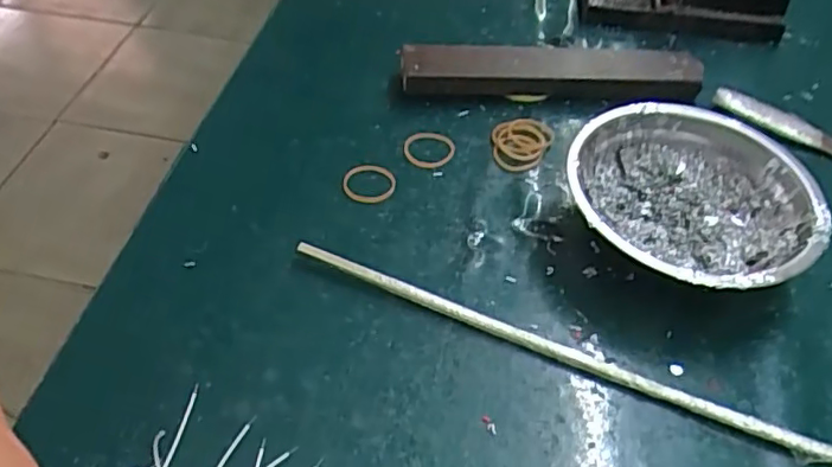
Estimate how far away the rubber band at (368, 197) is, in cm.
38.6
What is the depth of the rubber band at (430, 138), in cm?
40.8
